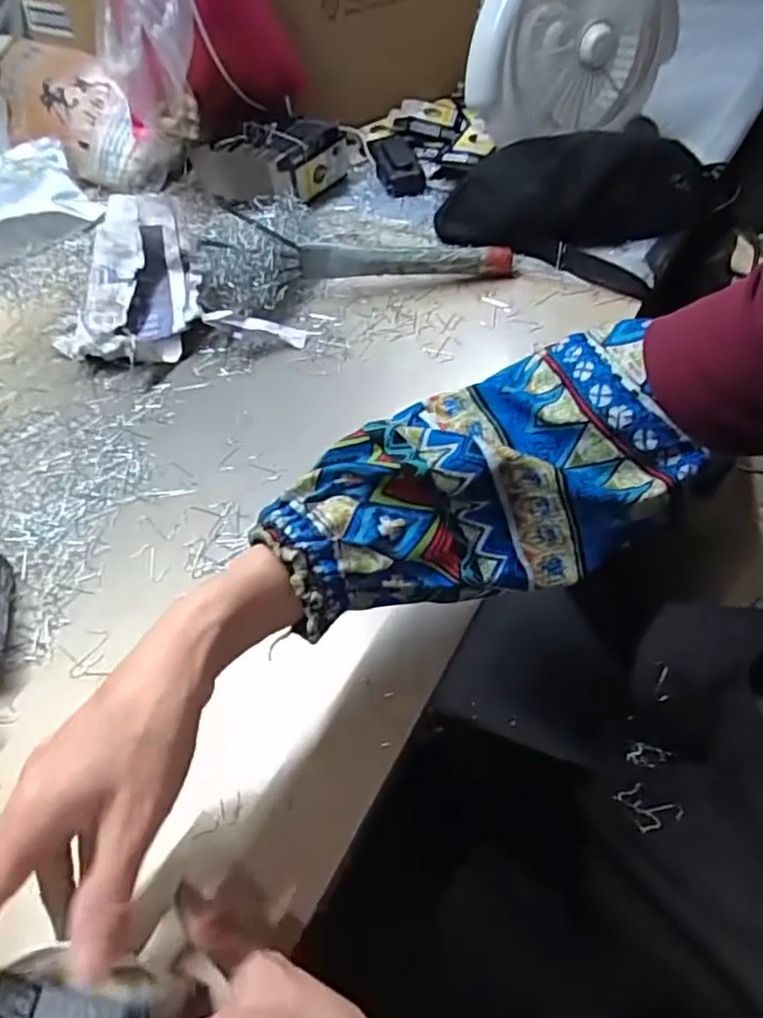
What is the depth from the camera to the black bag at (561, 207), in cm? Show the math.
Edge pixels: (435, 231), (719, 173)
True size across the view ~ 29.1 cm
Apparent size = sqrt((719 - 435)**2 + (231 - 173)**2) = 290 px
Focal length ~ 640 px
Depth = focal length * true size / apparent size = 640 * 29.1 / 290 = 64.2 cm
